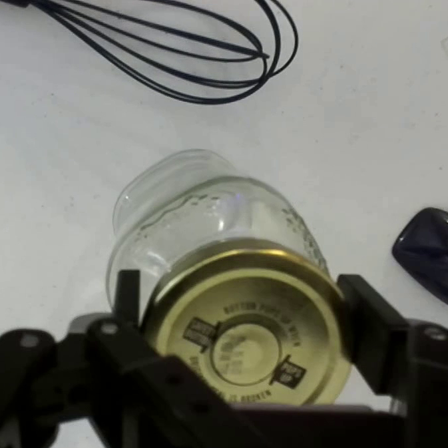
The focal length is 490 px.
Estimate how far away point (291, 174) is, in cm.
31.1
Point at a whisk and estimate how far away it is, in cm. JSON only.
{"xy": [104, 35], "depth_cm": 28.1}
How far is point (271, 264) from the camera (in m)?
0.140
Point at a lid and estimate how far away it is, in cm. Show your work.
Pixel: (247, 311)
Opposite edges: (175, 264), (343, 385)
Apparent span = sqrt((343 - 175)^2 + (385 - 264)^2) = 207 px
True span: about 6.4 cm
Distance = focal length * true span / apparent span = 490 * 6.4 / 207 = 15.1 cm
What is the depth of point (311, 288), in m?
0.143
